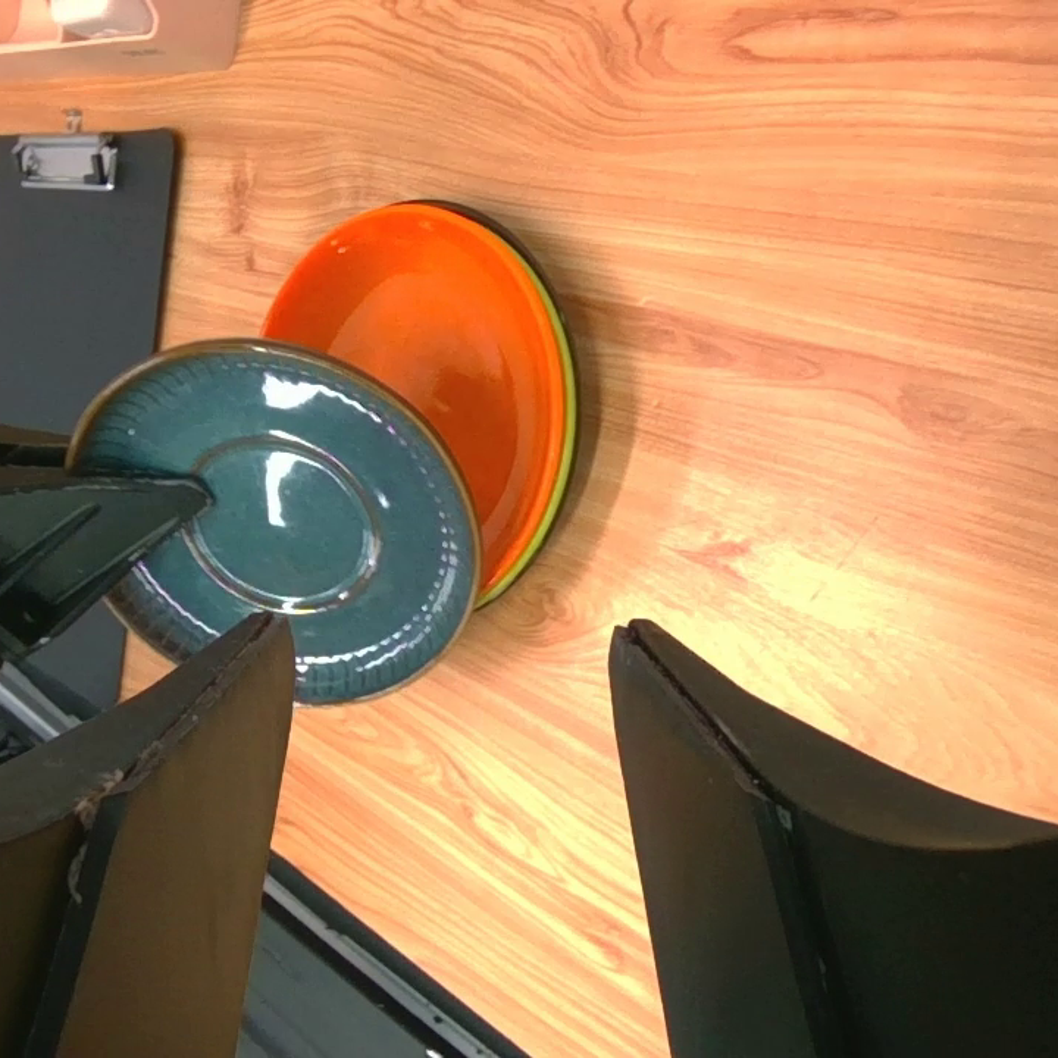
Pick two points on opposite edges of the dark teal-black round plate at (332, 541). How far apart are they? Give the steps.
True span ≈ 13.8 cm
Edges: (74, 447), (477, 586)
Span in the image = √((477 − 74)² + (586 − 447)²) = 426 px
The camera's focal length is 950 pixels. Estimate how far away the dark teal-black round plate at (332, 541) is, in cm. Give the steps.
Distance = focal length × true span / span in the image = 950 × 13.8 / 426 = 30.8 cm
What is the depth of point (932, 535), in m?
0.260
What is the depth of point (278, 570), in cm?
32.3
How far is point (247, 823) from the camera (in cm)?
11.9
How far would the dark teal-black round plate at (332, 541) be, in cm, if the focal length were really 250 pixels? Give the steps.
Distance = focal length × true span / span in the image = 250 × 13.8 / 426 = 8.1 cm
